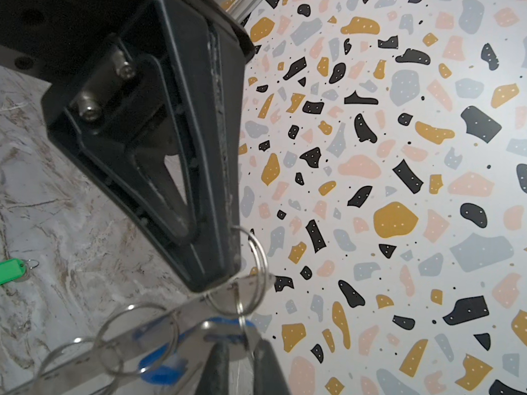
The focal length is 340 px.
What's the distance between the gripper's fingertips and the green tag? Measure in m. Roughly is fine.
0.39 m

